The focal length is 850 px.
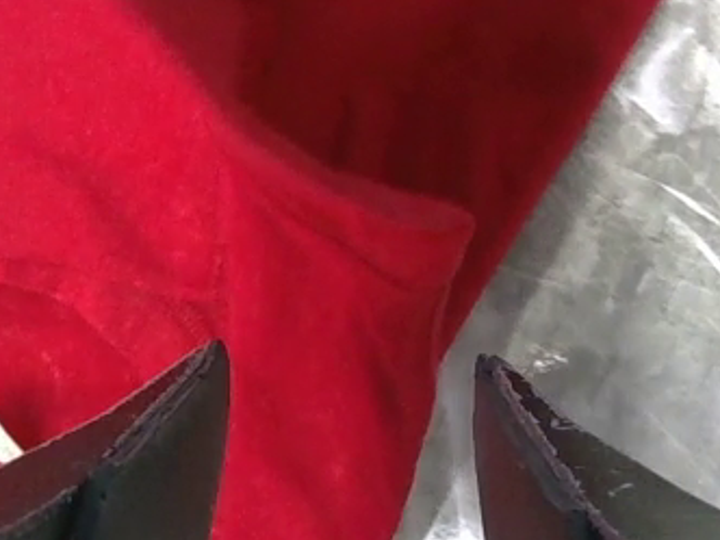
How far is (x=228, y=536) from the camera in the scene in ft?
0.69

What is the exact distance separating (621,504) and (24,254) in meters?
0.21

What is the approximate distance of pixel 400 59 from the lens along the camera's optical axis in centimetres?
21.7

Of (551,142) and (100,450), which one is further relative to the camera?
(551,142)

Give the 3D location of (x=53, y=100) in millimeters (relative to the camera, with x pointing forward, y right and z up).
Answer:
(254, -91, 50)

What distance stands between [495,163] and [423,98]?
0.03 metres

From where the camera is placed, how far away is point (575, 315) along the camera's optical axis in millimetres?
202

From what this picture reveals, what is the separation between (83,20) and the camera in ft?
0.82

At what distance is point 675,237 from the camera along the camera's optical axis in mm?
195

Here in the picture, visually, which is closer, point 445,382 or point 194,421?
point 194,421

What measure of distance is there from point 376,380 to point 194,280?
66 millimetres

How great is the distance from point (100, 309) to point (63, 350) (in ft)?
0.06

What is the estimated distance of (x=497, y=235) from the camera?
0.20 metres

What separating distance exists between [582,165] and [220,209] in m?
0.10

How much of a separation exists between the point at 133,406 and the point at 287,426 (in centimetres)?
9.6

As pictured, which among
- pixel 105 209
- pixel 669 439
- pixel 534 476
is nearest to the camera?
pixel 534 476

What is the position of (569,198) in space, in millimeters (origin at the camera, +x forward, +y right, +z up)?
(205, 51, 17)

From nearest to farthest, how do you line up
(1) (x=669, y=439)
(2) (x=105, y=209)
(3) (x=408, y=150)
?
(1) (x=669, y=439), (3) (x=408, y=150), (2) (x=105, y=209)

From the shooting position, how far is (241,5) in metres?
0.22

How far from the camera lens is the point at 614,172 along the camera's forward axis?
0.20m

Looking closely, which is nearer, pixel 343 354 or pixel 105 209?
pixel 343 354

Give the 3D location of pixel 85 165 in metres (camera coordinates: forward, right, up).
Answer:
(0.250, -0.080, 0.030)

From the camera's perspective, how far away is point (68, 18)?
252 mm
